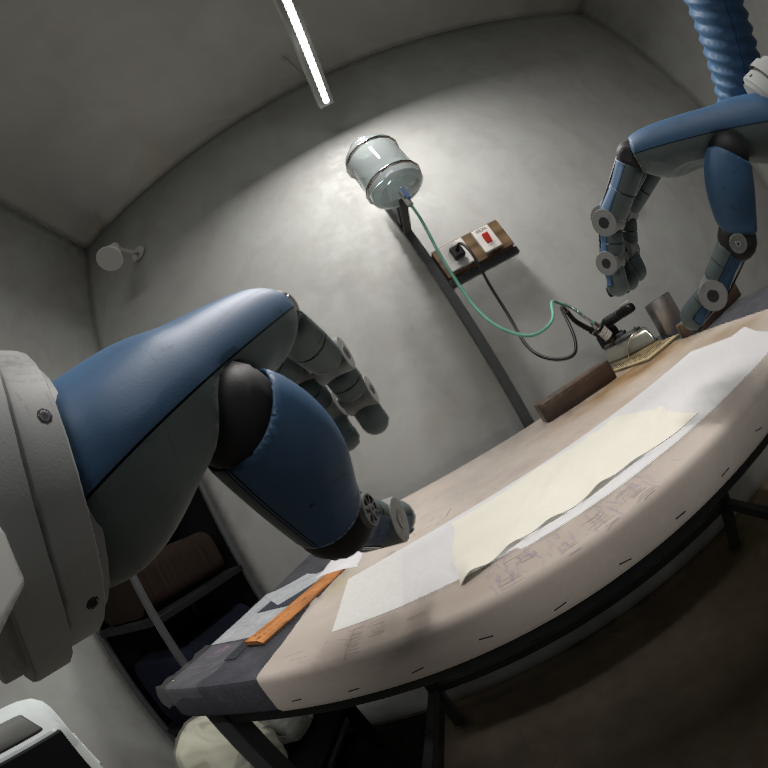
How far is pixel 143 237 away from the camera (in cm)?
130.7

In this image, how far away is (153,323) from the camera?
1.232 meters

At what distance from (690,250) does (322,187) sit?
4.749 feet

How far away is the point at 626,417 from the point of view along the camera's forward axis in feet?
1.355

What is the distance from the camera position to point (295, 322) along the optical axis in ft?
0.582

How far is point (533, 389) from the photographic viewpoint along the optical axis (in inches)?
39.55

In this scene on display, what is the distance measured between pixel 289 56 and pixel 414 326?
55.51 inches

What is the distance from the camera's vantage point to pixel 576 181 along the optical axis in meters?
1.053

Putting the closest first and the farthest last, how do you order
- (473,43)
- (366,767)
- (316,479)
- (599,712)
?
(316,479)
(599,712)
(366,767)
(473,43)

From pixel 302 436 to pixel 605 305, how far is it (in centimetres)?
118.5

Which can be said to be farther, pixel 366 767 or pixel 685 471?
pixel 366 767

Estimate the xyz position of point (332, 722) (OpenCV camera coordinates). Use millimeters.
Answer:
(-108, 712, 510)

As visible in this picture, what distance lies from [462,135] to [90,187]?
1701mm

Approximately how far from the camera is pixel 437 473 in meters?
1.018

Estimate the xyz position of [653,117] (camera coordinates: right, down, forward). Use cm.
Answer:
(129.7, -128.2, 102.9)

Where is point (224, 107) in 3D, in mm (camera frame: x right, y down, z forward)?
(-743, -1287, 1204)

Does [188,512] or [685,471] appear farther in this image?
[188,512]

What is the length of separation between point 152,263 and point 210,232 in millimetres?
322

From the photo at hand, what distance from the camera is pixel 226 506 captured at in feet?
3.609

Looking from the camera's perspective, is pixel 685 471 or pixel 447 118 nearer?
pixel 685 471

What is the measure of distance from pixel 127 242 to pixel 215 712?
1834 millimetres

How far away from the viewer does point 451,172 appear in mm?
1122

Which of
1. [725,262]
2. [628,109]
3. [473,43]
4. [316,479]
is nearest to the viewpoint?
[316,479]
